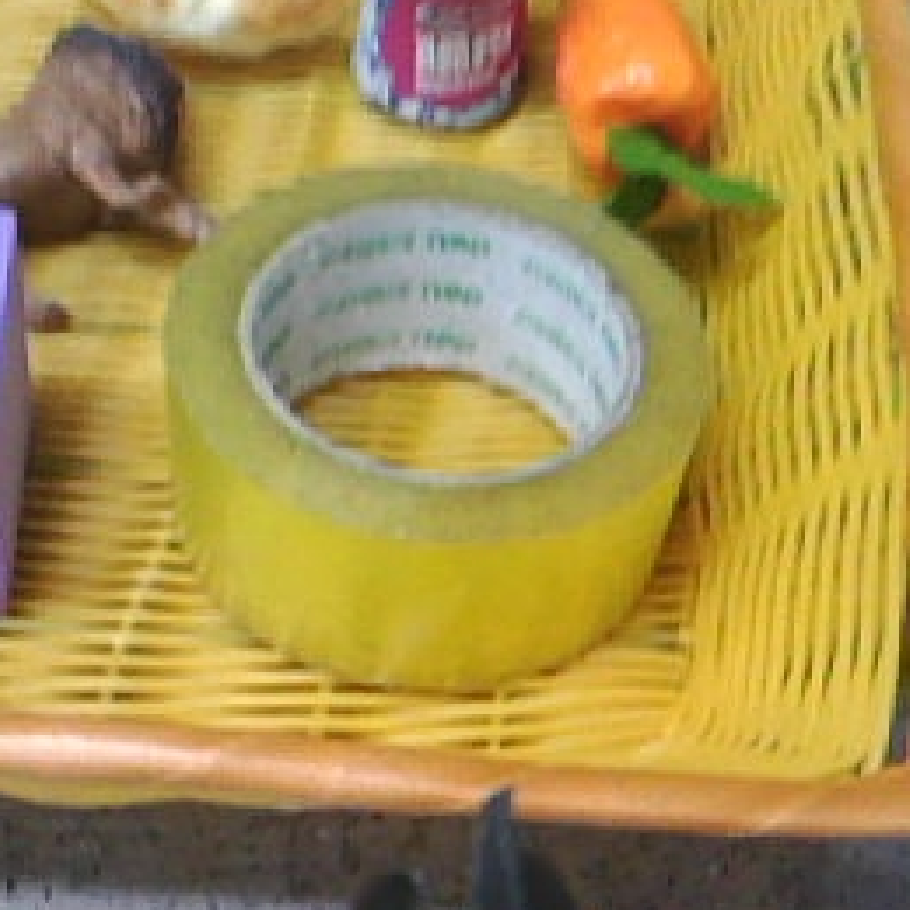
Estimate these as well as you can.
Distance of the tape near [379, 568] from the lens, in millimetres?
318 mm
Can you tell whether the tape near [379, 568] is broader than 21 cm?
nope
